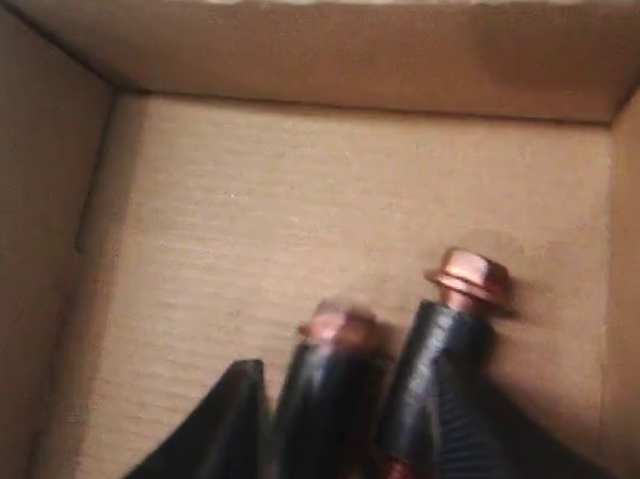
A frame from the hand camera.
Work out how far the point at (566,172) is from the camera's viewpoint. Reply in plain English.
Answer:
14.4 cm.
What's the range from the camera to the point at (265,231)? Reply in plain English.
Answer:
Close to 15.6 cm.
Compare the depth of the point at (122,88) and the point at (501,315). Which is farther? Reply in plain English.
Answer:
That's the point at (122,88).
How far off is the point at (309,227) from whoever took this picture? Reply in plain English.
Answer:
Looks like 15.4 cm.
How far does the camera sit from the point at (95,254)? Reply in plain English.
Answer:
Close to 16.4 cm.
